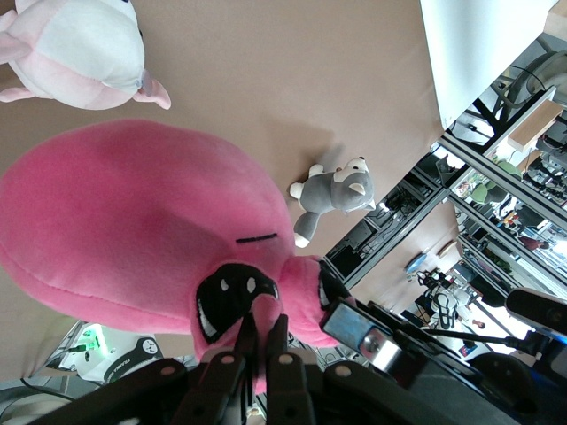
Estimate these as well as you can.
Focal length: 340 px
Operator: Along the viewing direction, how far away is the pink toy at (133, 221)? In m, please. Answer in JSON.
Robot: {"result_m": 0.185}
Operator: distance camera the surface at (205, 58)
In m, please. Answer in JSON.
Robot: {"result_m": 0.520}
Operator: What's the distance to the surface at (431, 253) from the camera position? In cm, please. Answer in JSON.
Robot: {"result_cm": 253.7}
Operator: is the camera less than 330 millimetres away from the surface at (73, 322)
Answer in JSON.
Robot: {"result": false}
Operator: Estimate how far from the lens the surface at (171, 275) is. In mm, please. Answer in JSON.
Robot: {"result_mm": 185}
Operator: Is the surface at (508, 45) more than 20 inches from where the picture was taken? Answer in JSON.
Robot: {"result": true}
